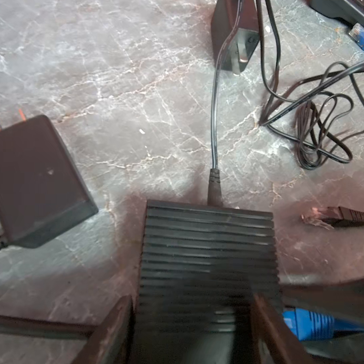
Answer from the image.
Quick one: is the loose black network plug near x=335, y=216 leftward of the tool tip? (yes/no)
no
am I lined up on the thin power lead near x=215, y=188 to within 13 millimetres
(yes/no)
no
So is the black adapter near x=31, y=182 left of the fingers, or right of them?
left
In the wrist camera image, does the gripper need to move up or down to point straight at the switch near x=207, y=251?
up
